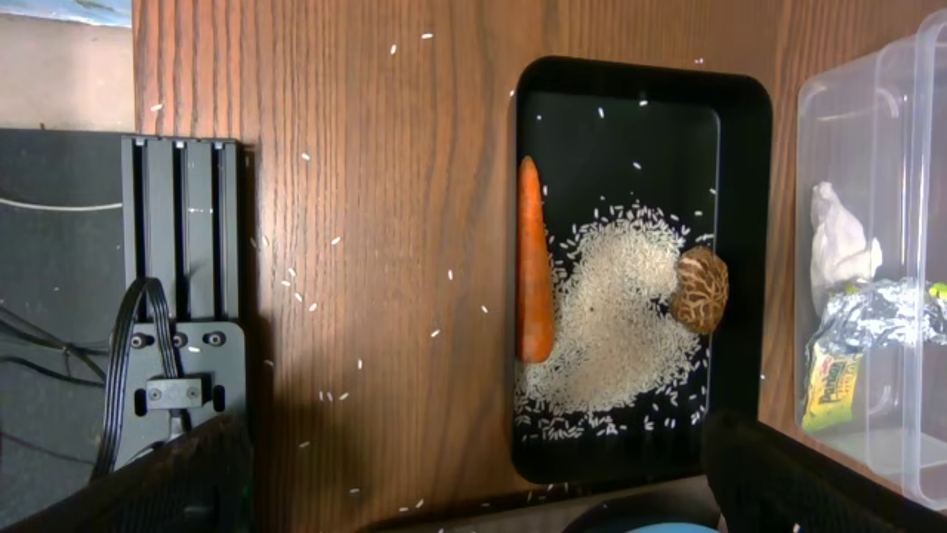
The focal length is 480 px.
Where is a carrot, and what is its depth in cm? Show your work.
Location: (534, 276)
Endpoints: (536, 168), (536, 361)
Apparent size = 361 - 168 = 193 px
True size ≈ 12.8 cm
Depth = focal length · true size / apparent size = 480 · 12.8 / 193 = 31.8 cm
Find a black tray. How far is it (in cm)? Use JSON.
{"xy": [691, 135], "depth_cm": 35.7}
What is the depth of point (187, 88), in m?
0.280
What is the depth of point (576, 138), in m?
0.335
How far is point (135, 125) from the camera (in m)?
0.278
